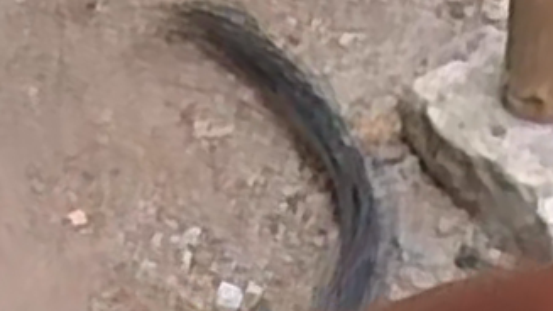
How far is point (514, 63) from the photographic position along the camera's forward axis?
74.4 centimetres

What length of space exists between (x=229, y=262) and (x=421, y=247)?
0.441ft

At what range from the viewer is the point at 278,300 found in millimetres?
779

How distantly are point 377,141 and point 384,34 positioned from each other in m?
0.123

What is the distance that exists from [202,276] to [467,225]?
0.185 metres

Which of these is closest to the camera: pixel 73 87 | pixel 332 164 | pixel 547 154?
pixel 547 154

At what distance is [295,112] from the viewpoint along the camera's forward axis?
33.66 inches

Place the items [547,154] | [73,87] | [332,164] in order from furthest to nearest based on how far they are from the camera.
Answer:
[73,87], [332,164], [547,154]

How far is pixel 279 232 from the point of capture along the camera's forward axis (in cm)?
81.5

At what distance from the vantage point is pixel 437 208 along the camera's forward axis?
32.00 inches

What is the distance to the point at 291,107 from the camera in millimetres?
862

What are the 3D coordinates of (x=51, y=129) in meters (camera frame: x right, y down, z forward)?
(-0.180, -0.021, 0.937)

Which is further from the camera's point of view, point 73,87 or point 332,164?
point 73,87

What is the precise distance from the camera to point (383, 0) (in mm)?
1016

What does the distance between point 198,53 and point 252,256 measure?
0.223 m

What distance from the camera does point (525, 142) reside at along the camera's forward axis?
2.439 feet

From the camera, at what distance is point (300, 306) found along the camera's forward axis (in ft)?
2.531

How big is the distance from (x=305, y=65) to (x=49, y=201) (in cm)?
22.5

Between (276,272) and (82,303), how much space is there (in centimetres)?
13.4

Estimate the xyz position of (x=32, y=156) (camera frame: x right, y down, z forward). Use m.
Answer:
(-0.190, 0.001, 0.915)

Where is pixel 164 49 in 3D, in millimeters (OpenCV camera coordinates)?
(-94, -89, 982)

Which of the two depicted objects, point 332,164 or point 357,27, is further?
point 357,27

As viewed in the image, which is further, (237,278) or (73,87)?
(73,87)
